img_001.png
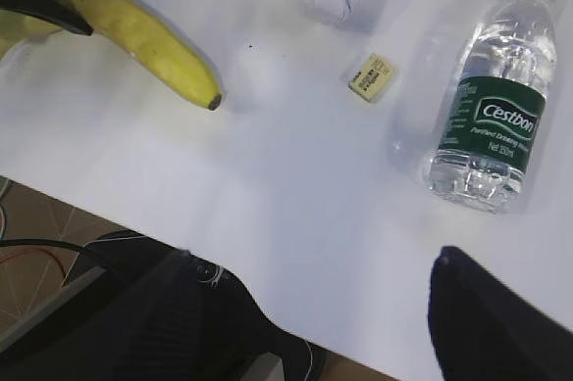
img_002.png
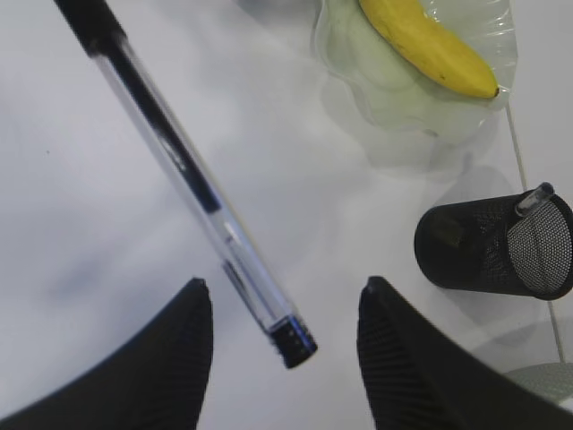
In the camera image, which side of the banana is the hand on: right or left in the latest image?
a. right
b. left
b.
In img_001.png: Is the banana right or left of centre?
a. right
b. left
b.
